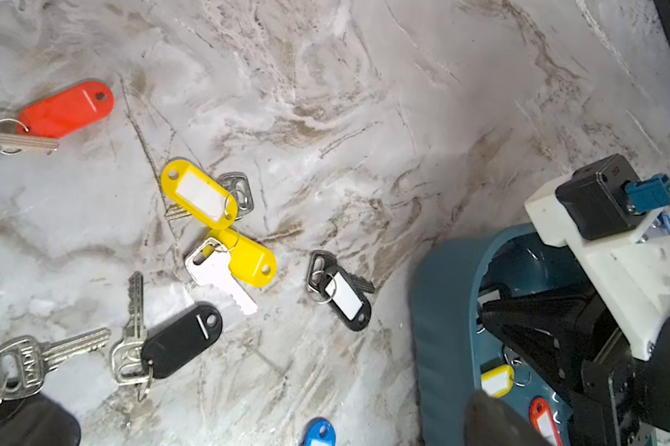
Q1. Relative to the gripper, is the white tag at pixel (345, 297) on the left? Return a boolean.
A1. False

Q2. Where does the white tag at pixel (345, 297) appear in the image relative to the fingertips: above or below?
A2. The white tag at pixel (345, 297) appears above the fingertips in the image.

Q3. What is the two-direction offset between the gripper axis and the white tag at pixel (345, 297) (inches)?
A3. In the gripper's own frame, pointing the fingers straight at the white tag at pixel (345, 297) calls for a shift of 2.0 in to the right and 4.6 in down.

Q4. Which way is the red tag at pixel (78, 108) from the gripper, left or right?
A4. Should be left.

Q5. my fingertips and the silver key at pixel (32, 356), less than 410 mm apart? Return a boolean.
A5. True

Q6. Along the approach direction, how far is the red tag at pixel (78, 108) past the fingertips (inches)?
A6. I'd say 6.4 in.

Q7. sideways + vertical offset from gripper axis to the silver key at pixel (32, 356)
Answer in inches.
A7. You'd move 4.5 in to the left and 3.6 in down.

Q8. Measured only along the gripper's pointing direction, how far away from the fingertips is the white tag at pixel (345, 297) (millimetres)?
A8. 166 mm or so.

